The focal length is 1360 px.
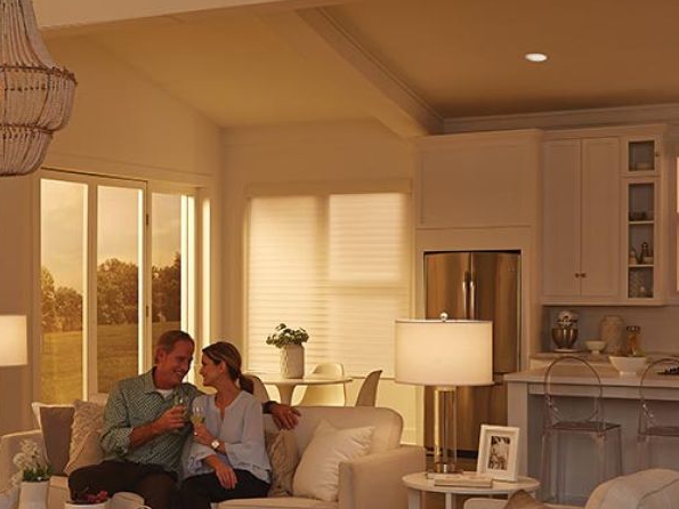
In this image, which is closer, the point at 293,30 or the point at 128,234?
the point at 293,30

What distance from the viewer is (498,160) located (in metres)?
10.9

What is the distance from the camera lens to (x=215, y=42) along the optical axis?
1001 centimetres

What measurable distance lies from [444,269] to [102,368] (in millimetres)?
2835

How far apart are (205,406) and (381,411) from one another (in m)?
0.83

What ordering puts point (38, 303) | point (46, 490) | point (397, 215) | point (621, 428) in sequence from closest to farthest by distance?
point (46, 490) → point (621, 428) → point (38, 303) → point (397, 215)

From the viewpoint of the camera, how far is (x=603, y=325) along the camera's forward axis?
35.8 feet

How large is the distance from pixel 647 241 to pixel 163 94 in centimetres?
401

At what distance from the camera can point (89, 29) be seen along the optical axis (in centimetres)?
831

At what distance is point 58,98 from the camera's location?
5.45 metres

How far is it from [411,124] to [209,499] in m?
5.60

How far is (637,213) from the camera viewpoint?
35.2ft

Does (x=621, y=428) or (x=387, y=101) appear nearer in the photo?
(x=621, y=428)

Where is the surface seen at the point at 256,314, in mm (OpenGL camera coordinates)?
(-746, -534, -12140)

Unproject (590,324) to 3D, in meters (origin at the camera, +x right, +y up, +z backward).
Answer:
(1.97, -0.57, -11.07)

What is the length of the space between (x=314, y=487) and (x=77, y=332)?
16.2ft

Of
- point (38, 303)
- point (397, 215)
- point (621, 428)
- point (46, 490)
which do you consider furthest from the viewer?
point (397, 215)

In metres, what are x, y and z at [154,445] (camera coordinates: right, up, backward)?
(-0.81, -0.84, -5.87)

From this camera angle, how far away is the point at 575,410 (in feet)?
27.2

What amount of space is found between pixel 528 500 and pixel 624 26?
5.43 meters

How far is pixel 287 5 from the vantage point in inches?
304

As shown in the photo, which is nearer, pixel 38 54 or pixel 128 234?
pixel 38 54

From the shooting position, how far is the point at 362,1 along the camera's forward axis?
26.1 feet
